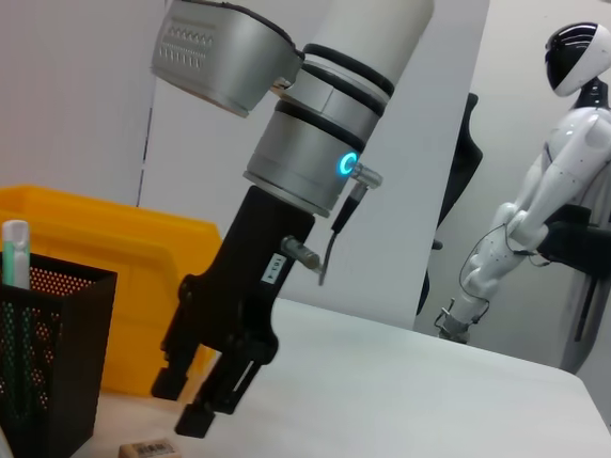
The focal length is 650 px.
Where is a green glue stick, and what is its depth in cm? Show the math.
Pixel: (16, 268)
Opposite edges: (2, 254), (29, 254)
Span in pixels = 29 − 2 = 27 px
Actual span ≈ 1.5 cm
Depth = focal length × actual span ÷ span in pixels = 650 × 1.5 ÷ 27 = 36.1 cm
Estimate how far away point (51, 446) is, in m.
0.36
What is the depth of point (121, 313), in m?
0.47
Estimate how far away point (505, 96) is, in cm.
229.3
